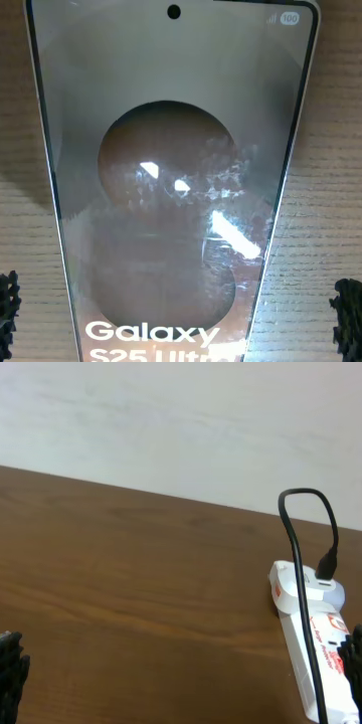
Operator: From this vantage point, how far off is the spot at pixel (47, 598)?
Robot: 33.8 centimeters
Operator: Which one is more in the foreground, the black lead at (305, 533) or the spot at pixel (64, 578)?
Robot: the spot at pixel (64, 578)
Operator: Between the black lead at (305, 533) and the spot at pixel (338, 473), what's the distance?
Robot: 12.9 centimeters
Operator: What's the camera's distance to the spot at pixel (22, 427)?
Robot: 57.7 centimeters
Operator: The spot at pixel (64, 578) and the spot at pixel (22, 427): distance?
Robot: 35.7 centimeters
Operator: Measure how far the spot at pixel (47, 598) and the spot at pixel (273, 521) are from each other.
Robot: 40.3 centimeters
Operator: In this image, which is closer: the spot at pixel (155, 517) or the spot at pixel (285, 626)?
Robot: the spot at pixel (285, 626)
